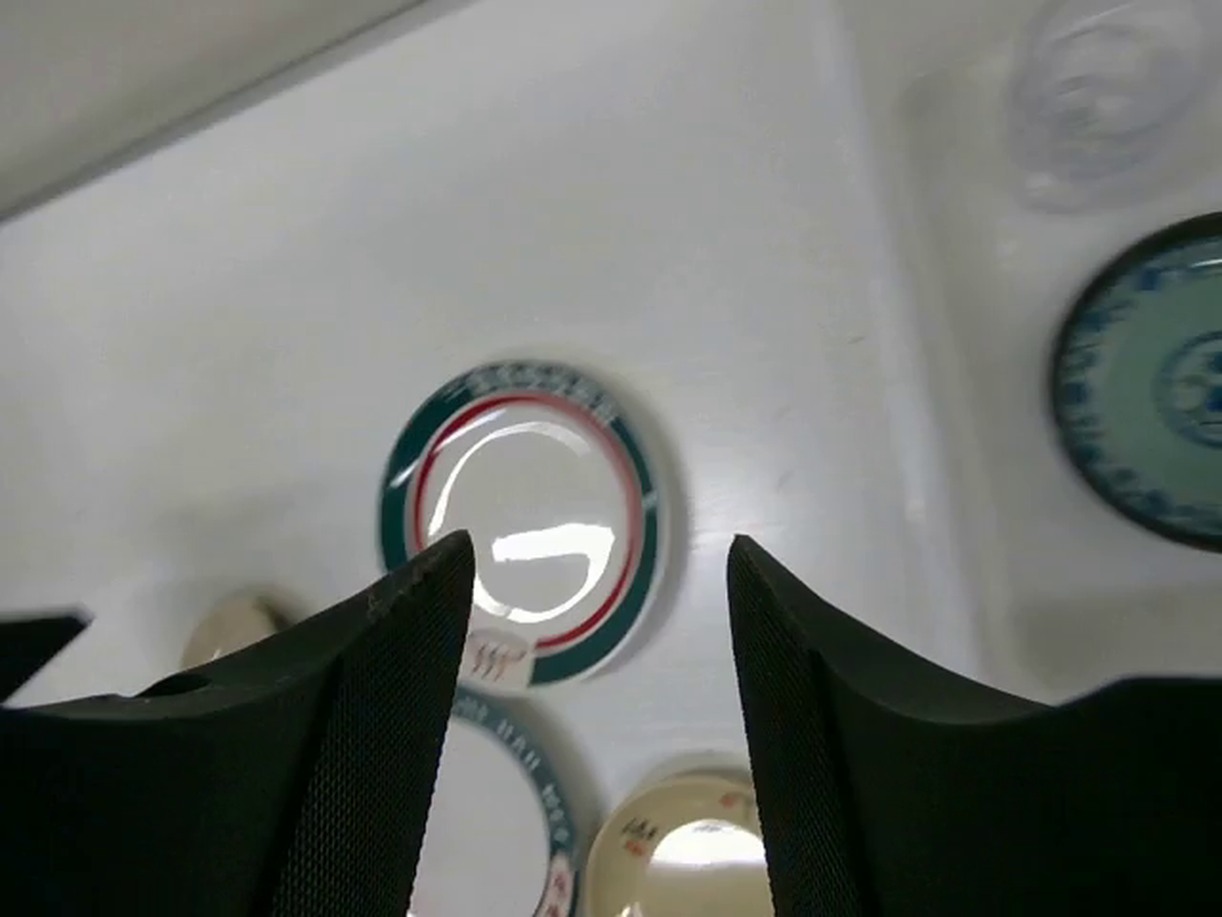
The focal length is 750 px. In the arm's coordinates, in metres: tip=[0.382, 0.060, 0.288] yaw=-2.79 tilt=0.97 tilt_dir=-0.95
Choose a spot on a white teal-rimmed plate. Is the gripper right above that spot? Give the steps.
White teal-rimmed plate: pixel (524, 457)
Spot straight below the gripper: (806, 514)
Gap right in the picture ≈ -0.170 m
Gap up in the picture ≈ 0.033 m
Picture right, in the arm's axes = (cos(yaw), sin(yaw)) = (cos(-2.79), sin(-2.79)) = (-0.939, -0.344)
Picture up, in the arm's axes = (-sin(yaw), cos(yaw)) = (0.344, -0.939)
Move = gap right * picture right + gap up * picture up = -0.170 * (-0.939, -0.344) + 0.033 * (0.344, -0.939) = (0.171, 0.027) m
Target = tip + move = (0.382, 0.060) + (0.171, 0.027) = (0.553, 0.087) m
Distance to move = sqrt(0.171^2 + 0.027^2) = 0.173 m
Lined up (within 0.02 m)? 0.173 >= 0.02, so no
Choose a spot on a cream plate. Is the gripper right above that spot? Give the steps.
Cream plate: pixel (676, 851)
Spot straight below the gripper: (806, 514)
Gap right in the picture ≈ -0.072 m
Gap up in the picture ≈ -0.192 m
Picture right, in the arm's axes = (cos(yaw), sin(yaw)) = (cos(-2.79), sin(-2.79)) = (-0.939, -0.344)
Picture up, in the arm's axes = (-sin(yaw), cos(yaw)) = (0.344, -0.939)
Move = gap right * picture right + gap up * picture up = -0.072 * (-0.939, -0.344) + (-0.192) * (0.344, -0.939) = (0.002, 0.205) m
Target = tip + move = (0.382, 0.060) + (0.002, 0.205) = (0.384, 0.265) m
Distance to move = sqrt(0.002^2 + 0.205^2) = 0.205 m
Lined up (within 0.02 m)? 0.205 >= 0.02, so no
